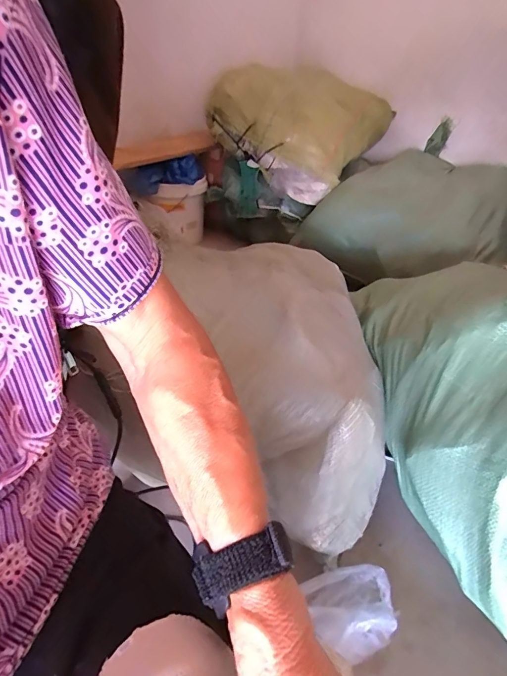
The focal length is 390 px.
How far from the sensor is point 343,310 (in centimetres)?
71.5

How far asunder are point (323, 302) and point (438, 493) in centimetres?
34.1

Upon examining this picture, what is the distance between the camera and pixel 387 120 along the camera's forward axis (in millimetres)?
1987

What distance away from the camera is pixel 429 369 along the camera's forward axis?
61.6 centimetres

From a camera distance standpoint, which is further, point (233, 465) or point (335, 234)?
point (335, 234)

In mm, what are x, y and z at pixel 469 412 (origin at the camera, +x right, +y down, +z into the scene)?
(305, 106, 546)

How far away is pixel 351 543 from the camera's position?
0.591m

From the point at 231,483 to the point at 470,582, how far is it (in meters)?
0.500

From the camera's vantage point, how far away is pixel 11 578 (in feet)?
0.736

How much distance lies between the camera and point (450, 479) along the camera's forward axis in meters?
0.536

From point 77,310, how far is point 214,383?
0.307 feet

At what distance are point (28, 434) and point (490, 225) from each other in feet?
4.384

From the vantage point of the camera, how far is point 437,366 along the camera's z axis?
60.8 centimetres

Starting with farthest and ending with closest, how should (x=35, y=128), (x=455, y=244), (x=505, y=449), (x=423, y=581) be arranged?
(x=455, y=244) > (x=423, y=581) > (x=505, y=449) > (x=35, y=128)

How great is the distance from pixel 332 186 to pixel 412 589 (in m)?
1.284

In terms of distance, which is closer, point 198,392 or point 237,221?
point 198,392

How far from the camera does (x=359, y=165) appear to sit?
2056mm

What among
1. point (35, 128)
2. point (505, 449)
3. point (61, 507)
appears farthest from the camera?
point (505, 449)

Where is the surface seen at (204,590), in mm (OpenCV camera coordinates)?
(-26, 136, 207)

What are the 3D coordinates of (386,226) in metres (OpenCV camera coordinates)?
(0.454, -0.381, 1.318)

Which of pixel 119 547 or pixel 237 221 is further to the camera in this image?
pixel 237 221

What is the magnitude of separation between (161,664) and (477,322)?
592 mm

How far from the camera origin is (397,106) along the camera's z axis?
7.273 ft
